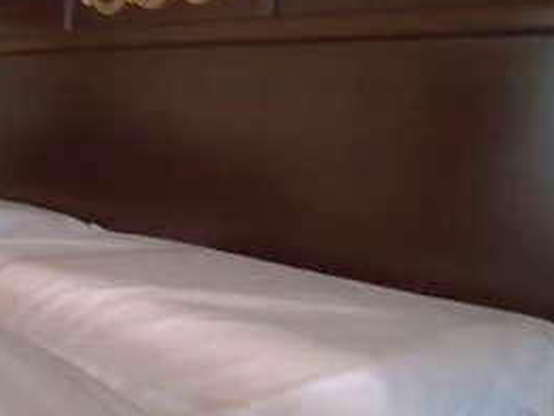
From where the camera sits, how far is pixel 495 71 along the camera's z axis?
3.341ft

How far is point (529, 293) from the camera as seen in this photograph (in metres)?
0.961

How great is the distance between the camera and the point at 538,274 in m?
0.957

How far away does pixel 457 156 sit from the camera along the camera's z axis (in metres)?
1.031
